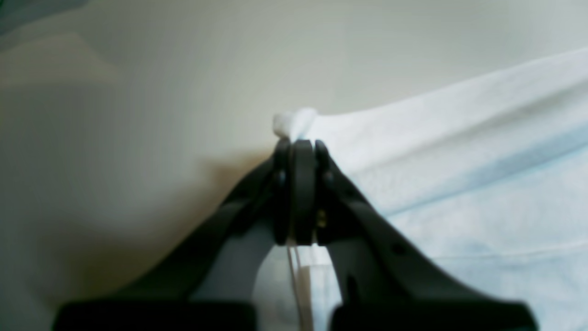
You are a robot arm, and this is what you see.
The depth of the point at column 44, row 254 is 25 cm.
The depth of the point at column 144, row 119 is 24 cm.
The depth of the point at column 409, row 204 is 16 cm.
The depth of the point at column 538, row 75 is 16 cm.
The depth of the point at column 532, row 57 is 16 cm.
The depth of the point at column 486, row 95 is 16 cm.
